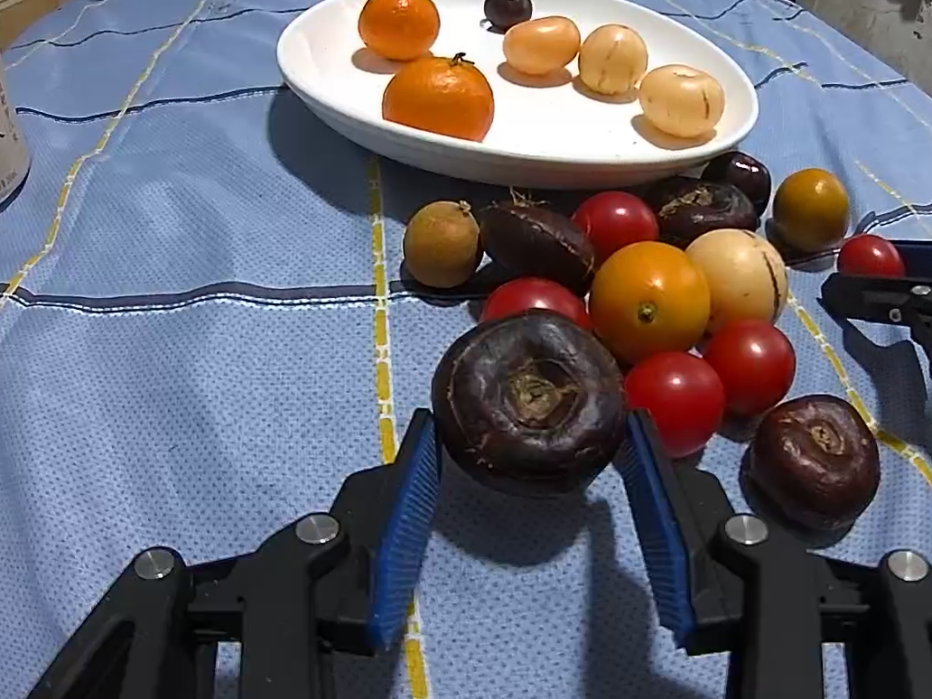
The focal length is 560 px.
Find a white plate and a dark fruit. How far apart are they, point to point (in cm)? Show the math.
White plate: at (554, 135), depth ≈ 25.7 cm
Dark fruit: at (529, 408), depth ≈ 11.2 cm
Difference across the image ≈ 9.8 cm
Depth difference = 25.7 - 11.2 = 14.5 cm
Straight-line distance = √(difference across the image² + depth difference²) = √(9.8² + 14.5²) = 17.5 cm
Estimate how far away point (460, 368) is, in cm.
11.6
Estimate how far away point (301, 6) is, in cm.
39.6
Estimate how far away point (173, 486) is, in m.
0.120
